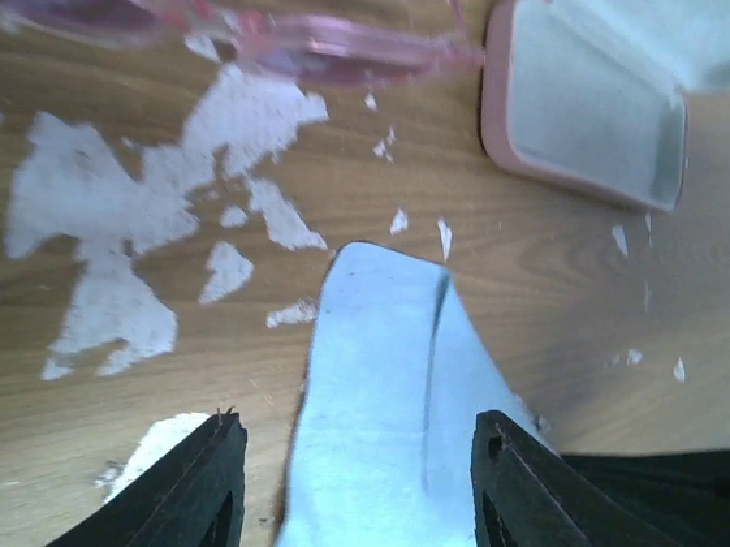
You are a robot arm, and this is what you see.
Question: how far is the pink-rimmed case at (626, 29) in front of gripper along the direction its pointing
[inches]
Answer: 7in

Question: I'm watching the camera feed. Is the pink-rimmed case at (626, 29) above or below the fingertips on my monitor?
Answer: above

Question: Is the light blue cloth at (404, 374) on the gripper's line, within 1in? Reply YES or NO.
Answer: NO

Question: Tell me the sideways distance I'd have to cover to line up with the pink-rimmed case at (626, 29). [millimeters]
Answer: 123mm to the right

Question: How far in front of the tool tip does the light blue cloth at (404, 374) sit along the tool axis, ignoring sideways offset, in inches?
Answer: 3in

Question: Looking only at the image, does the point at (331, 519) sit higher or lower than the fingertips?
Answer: lower

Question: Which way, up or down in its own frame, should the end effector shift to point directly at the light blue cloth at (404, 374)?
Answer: down

